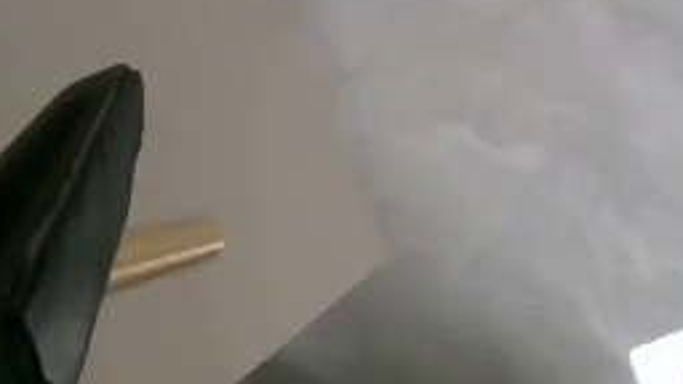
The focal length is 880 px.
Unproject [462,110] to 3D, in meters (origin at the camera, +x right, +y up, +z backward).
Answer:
(0.108, 0.071, -0.760)

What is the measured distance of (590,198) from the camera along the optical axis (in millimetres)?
750

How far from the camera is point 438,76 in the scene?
0.762 metres

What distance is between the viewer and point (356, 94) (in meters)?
0.768

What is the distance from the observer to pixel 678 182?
742 millimetres

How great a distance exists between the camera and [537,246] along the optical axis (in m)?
0.754

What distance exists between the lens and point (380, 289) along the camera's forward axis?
767 millimetres

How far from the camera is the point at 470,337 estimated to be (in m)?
0.752

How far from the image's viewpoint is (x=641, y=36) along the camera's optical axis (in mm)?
743

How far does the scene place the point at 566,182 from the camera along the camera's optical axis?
0.752 metres

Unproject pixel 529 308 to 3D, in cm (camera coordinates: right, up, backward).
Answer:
(16.3, -9.9, -75.3)

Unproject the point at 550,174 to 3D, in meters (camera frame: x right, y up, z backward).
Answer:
(0.183, 0.015, -0.753)
